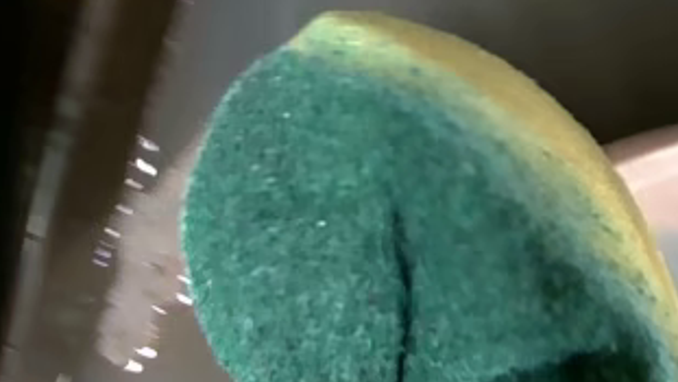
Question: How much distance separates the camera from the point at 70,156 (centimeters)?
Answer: 14.4 centimeters.

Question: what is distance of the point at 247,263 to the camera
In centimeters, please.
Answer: 8.0 centimeters.

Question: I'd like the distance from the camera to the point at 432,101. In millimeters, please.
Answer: 78 millimeters.

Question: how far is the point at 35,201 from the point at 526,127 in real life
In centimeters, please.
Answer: 10.8 centimeters.

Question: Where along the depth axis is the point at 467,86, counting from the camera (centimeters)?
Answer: 8.1 centimeters.

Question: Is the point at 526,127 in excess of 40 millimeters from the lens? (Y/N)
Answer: Y.

